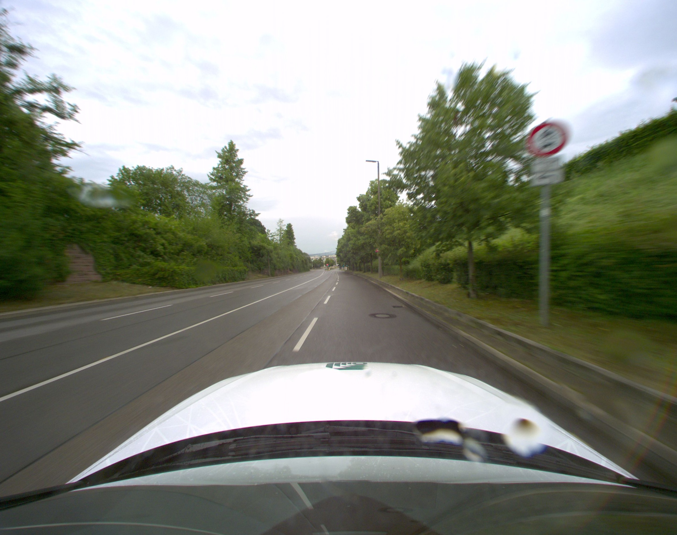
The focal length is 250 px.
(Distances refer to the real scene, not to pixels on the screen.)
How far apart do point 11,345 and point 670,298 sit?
447 inches

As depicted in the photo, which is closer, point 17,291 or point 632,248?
point 632,248

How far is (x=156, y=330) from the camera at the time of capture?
6.30 meters

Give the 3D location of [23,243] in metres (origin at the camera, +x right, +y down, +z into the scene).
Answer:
(-11.00, -0.77, 8.71)

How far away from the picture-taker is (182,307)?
9.87 metres

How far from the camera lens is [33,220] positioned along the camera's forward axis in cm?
981

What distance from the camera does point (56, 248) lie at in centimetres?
1192

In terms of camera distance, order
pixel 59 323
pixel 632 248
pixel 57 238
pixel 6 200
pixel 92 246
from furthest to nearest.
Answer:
pixel 92 246 > pixel 57 238 > pixel 6 200 > pixel 59 323 > pixel 632 248

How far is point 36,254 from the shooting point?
900 centimetres

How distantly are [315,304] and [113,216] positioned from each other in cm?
1513

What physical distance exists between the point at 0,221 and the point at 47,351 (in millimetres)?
8355

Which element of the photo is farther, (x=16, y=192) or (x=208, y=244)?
(x=208, y=244)

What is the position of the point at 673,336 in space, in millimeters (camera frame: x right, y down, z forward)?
(4308, 910, 3307)

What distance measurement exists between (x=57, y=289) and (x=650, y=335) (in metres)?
18.5

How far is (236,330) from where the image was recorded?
6.18 meters

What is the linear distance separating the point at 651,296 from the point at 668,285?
0.90 feet

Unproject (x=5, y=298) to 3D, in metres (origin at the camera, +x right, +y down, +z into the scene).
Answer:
(-12.29, 1.18, 9.22)

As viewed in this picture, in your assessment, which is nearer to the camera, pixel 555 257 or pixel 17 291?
pixel 555 257

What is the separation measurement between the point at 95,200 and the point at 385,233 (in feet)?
55.5

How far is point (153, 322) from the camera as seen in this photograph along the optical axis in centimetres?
723

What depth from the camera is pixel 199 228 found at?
22.4 m

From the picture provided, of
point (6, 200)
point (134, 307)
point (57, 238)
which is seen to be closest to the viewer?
point (134, 307)

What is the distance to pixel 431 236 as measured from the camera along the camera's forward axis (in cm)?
790
